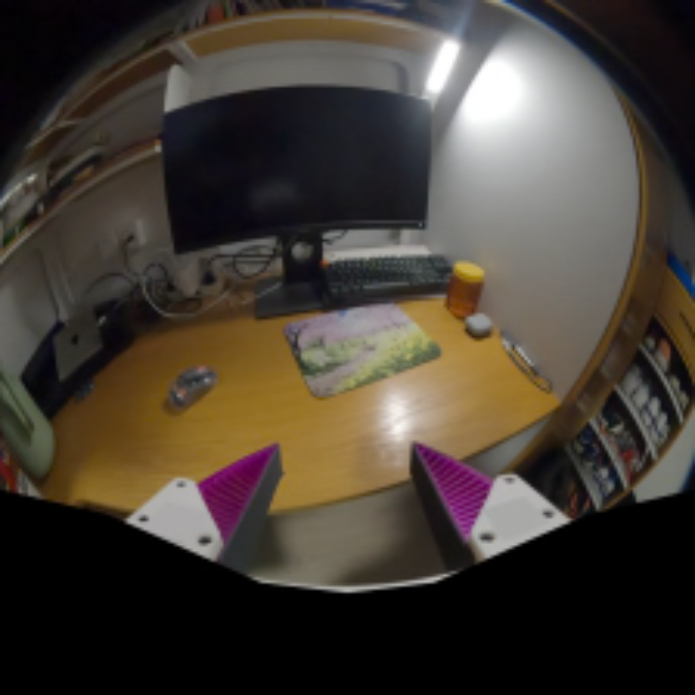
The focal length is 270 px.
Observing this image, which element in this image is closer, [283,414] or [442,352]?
[283,414]

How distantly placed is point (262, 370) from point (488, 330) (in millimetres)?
484

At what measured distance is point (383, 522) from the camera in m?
0.97

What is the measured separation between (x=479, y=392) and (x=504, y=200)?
407mm

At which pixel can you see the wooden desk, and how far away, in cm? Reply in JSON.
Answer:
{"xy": [280, 435], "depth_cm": 37.3}

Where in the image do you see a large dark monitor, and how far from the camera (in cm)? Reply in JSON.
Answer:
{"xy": [299, 162], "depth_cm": 41.9}

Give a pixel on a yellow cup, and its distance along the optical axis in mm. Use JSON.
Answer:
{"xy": [470, 290], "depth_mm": 568}

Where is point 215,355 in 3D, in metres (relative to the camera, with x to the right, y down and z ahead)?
(-0.264, 0.017, 0.497)

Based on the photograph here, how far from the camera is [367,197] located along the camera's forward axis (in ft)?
1.63

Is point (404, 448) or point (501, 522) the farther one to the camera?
point (404, 448)

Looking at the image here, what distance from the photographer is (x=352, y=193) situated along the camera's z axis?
48.5cm

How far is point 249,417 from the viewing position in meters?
0.39

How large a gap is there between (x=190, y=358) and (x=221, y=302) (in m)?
0.21

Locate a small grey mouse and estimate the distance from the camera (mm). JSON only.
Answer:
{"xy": [193, 386], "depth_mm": 400}

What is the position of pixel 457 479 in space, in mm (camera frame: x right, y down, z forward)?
(52, 63, 109)

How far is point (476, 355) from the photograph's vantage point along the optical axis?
1.690ft

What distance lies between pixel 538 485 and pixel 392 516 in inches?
24.95

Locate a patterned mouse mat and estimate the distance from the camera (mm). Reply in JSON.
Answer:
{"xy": [364, 345], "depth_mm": 524}

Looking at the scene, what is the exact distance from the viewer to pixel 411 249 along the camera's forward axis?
77.7 cm

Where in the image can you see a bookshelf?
[631, 404]

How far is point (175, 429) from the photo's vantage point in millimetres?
360

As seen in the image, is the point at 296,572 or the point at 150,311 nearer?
the point at 150,311

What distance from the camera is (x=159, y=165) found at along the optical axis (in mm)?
469
